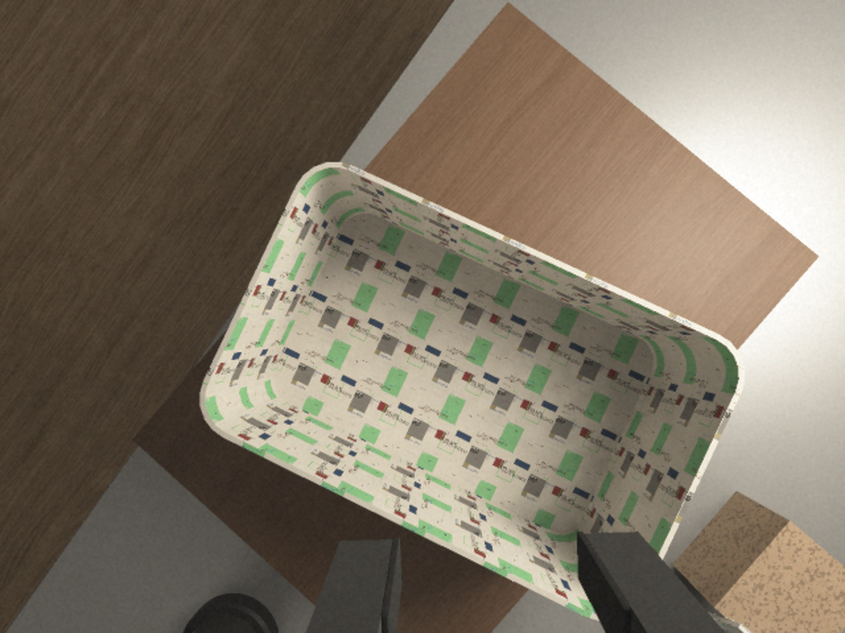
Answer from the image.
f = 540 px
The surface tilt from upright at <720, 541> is 0 deg.
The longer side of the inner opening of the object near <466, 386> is 32 centimeters.
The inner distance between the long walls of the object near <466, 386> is 20 centimeters.
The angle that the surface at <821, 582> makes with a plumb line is 90 deg.
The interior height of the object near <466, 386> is 15 centimeters.
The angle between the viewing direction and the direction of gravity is 3 deg.
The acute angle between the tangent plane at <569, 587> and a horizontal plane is 90 deg.
